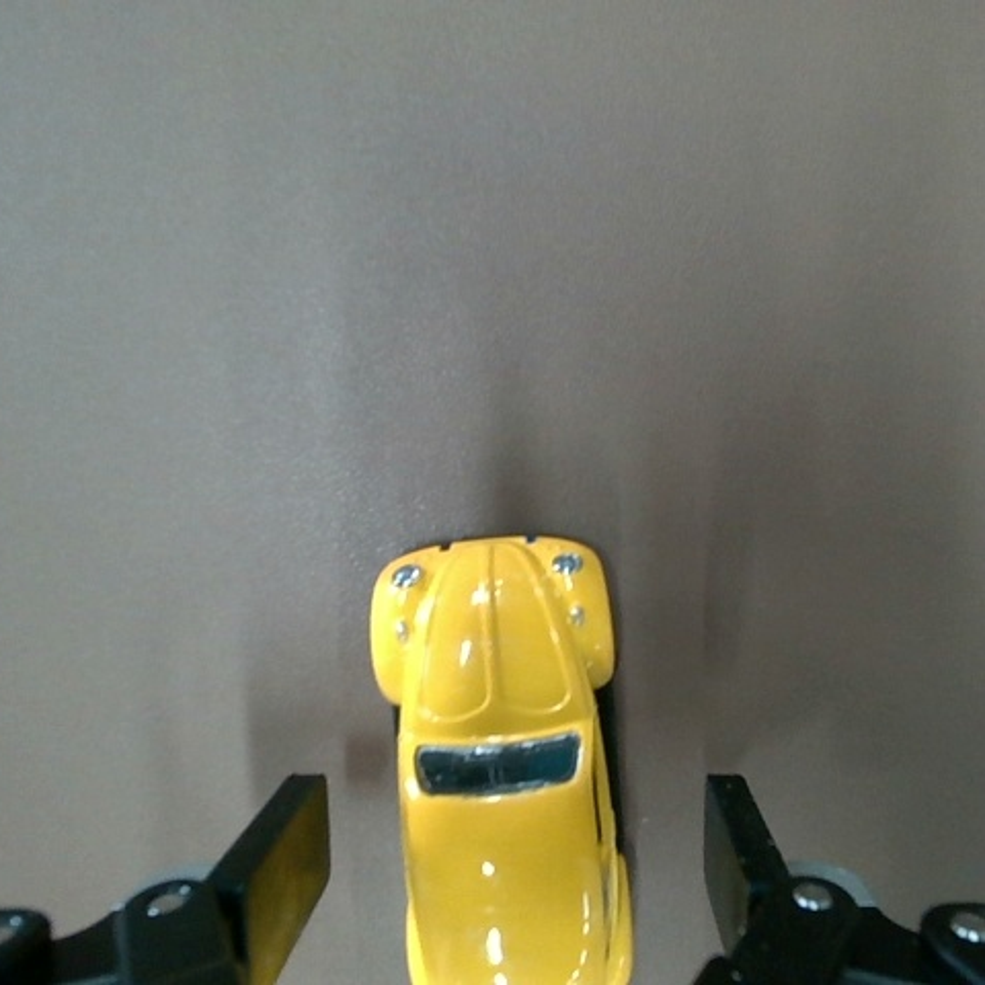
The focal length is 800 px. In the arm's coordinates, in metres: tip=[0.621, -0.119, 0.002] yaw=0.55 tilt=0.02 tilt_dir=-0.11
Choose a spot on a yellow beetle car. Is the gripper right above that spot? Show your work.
Yellow beetle car: at (501, 791)
Going straight down, the gripper lands at: (516, 802)
Error right in the image ≈ -0.001 m
Error up in the image ≈ 0.014 m
Image right, in the arm's axes = (cos(yaw), sin(yaw)) = (cos(0.55), sin(0.55)) = (0.853, 0.523)
Image up, in the arm's axes = (-sin(yaw), cos(yaw)) = (-0.523, 0.853)
Move = error right · image right + error up · image up = -0.001 · (0.853, 0.523) + 0.014 · (-0.523, 0.853) = (-0.008, 0.011) m
Target = tip + move = (0.621, -0.119) + (-0.008, 0.011) = (0.613, -0.108) m
Distance to move = √((-0.008)² + 0.011²) = 0.014 m
Lined up (within 0.02 m)? 0.014 < 0.02, so yes
